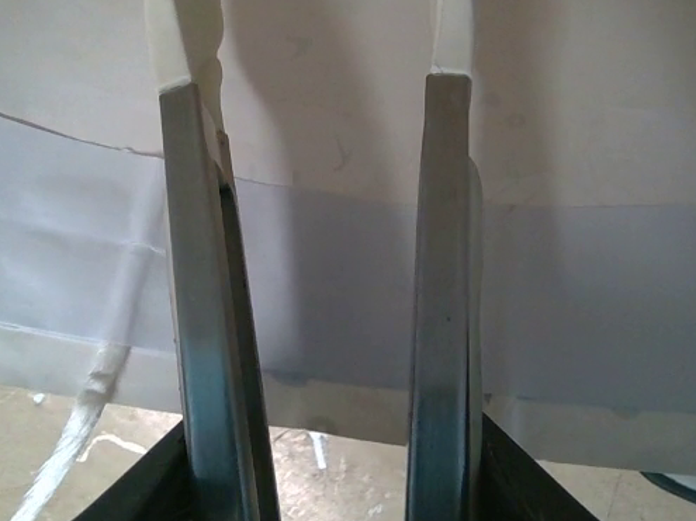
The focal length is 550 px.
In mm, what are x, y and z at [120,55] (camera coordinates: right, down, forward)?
(-84, -76, 197)

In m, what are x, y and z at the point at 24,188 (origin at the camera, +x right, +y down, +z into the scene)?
(-0.122, -0.027, 0.201)

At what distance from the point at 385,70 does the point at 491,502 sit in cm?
16.9

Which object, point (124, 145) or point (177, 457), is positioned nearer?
point (177, 457)

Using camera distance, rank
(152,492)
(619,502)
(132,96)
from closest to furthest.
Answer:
(152,492) < (132,96) < (619,502)

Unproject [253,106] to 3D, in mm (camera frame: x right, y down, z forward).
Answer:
(-36, -59, 207)

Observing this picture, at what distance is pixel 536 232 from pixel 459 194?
0.143 metres

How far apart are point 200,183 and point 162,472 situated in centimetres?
4.3

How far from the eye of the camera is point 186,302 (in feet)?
0.264

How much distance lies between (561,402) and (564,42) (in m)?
0.138

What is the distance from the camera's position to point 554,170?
215 mm

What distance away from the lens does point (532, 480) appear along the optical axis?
0.069 m

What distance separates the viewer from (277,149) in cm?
21.1

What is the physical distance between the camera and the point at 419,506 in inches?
2.92

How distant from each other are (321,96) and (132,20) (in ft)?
0.243

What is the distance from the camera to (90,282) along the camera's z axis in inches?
8.01

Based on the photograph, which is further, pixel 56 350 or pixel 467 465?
pixel 56 350

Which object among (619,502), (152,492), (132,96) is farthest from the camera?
(619,502)

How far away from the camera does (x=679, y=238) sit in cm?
21.5

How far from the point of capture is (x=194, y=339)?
0.079 metres

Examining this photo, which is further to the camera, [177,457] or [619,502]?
[619,502]

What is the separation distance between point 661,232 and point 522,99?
0.243 feet

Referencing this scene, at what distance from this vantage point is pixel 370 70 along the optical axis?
0.207m
